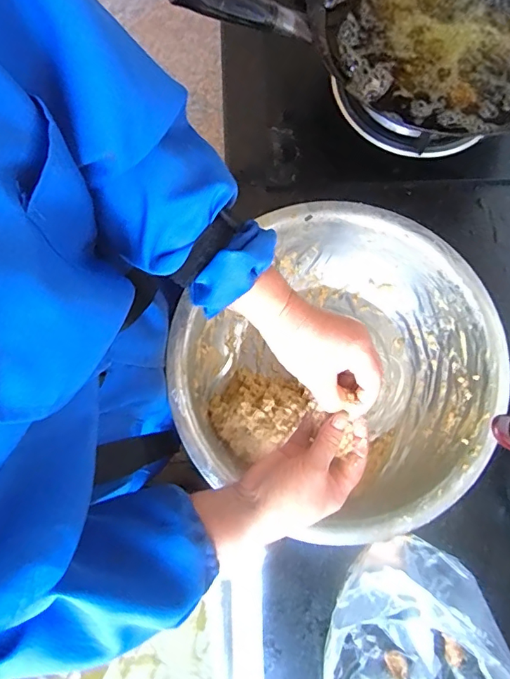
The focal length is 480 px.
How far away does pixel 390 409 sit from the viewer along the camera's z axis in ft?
2.008

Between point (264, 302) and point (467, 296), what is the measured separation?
0.283 meters

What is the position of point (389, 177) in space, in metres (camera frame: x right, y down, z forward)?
(0.188, -0.226, 0.661)

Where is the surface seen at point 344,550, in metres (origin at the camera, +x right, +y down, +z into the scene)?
(0.108, 0.254, 0.584)

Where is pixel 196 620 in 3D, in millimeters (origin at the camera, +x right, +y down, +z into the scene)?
(-83, 403, 698)

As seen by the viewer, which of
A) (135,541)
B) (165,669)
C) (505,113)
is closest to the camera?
(135,541)

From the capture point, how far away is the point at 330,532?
0.493 m

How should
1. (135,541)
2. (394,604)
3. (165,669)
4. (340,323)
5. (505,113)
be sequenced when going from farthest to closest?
(165,669)
(505,113)
(394,604)
(340,323)
(135,541)

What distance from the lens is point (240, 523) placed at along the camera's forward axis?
0.383m

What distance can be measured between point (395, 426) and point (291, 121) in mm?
445

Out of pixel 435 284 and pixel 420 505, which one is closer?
pixel 420 505

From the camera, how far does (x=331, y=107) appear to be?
2.219 ft

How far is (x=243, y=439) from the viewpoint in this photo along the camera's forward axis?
0.549m

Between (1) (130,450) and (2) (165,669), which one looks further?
(2) (165,669)

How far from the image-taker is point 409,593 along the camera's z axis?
467 mm

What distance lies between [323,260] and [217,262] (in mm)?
289

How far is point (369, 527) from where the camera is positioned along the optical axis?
19.35 inches

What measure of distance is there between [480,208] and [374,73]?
239 millimetres

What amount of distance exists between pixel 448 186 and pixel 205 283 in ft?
1.510

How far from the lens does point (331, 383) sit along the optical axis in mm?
411

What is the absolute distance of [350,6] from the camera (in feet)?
1.935

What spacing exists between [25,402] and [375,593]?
389mm

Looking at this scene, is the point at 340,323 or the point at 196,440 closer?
the point at 340,323
